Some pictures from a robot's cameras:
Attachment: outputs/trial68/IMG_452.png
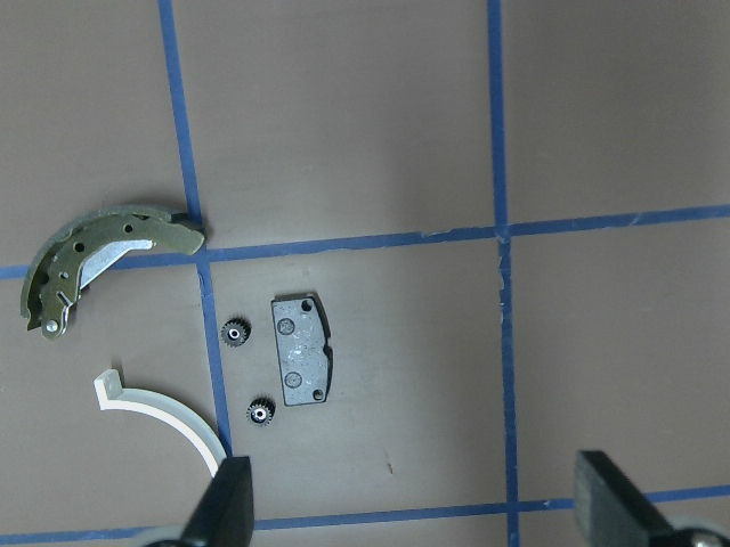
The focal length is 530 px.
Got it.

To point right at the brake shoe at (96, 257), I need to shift 0.224 m left and 0.043 m up.
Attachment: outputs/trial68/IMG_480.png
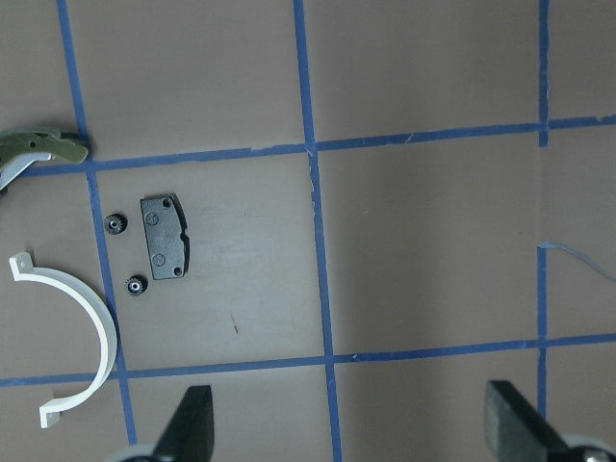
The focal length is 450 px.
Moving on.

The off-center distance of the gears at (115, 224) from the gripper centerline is 0.226 m left.
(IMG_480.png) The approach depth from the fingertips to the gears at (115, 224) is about 0.326 m.
